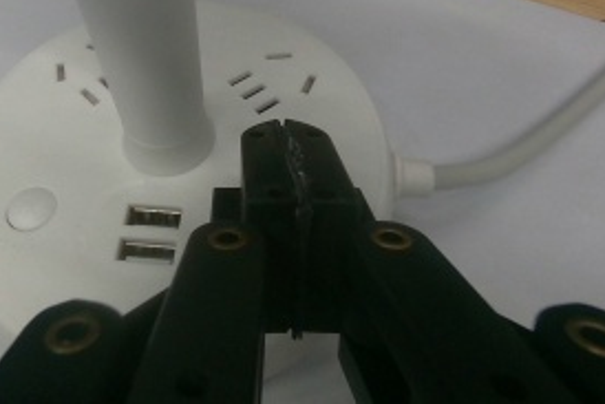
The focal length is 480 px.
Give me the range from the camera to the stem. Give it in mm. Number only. 83
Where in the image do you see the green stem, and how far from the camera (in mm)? no green stem visible
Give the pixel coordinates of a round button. column 32, row 208
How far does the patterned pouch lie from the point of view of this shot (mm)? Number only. not in this picture
